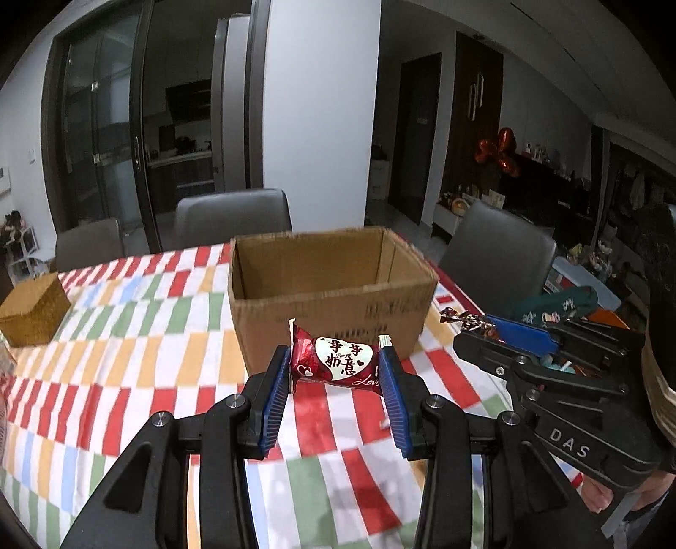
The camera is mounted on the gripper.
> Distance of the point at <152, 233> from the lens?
It's about 1.32 metres away.
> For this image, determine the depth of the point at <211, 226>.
It's about 0.72 metres away.
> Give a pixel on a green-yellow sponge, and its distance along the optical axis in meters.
This image doesn't seem to have a green-yellow sponge in it.
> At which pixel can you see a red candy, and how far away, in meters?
<336, 363>, 0.11 metres
